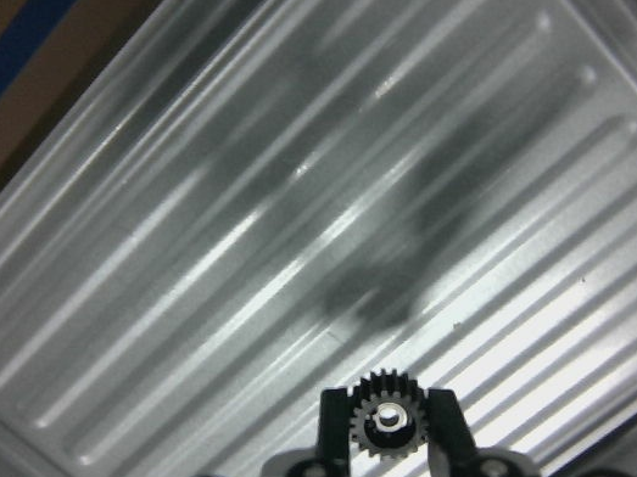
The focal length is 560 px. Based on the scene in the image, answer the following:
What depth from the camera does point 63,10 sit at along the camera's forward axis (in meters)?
0.158

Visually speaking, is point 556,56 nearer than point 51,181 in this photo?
Yes

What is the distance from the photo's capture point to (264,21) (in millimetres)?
152

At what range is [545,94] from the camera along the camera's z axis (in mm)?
151

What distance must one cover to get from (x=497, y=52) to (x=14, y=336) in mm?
174

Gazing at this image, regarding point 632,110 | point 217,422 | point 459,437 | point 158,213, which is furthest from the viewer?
point 217,422

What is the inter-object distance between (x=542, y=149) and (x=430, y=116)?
33mm

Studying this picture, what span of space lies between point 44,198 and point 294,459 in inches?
4.18

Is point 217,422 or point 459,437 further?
point 217,422

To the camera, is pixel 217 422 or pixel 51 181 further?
pixel 217 422

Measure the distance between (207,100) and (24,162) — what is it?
6.0 cm

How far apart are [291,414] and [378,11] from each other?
5.08 inches

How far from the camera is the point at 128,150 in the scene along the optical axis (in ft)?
0.547

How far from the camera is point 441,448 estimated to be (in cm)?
13.2

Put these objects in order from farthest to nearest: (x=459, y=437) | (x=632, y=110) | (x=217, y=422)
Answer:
(x=217, y=422) > (x=632, y=110) > (x=459, y=437)

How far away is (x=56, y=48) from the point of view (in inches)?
6.35

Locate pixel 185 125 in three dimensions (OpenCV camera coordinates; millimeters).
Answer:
(-38, -32, 163)

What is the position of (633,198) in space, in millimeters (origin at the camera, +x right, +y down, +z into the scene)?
(91, -11, 158)

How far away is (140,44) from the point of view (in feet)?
0.513

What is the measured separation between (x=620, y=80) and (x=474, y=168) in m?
0.046

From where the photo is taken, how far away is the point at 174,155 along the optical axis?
0.166m

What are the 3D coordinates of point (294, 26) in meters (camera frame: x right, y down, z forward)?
(-0.007, -0.058, 0.152)

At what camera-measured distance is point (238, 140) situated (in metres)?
0.163
